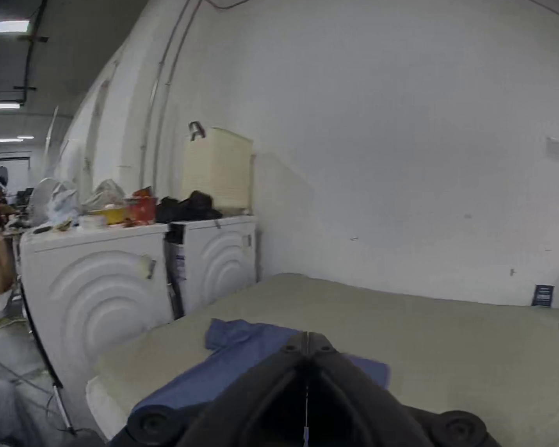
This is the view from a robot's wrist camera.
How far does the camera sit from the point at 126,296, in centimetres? roughly 65.2cm
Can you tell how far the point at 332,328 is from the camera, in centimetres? roughly 70.8cm
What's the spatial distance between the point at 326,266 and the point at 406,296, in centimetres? roughly 50.9cm
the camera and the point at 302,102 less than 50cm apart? nope
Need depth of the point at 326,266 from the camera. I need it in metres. roughly 1.305m
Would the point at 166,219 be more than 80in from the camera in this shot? nope
